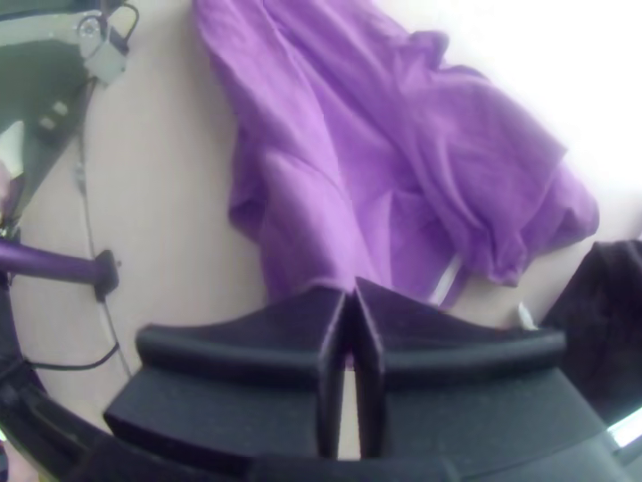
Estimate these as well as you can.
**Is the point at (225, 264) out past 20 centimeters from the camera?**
yes

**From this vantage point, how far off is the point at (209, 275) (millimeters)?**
259 millimeters

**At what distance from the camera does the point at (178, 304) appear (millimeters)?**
264 millimeters

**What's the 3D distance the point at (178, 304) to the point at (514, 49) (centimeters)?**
41.9 centimeters

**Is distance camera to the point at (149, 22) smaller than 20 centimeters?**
no

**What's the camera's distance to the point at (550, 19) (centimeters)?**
21.3 centimeters

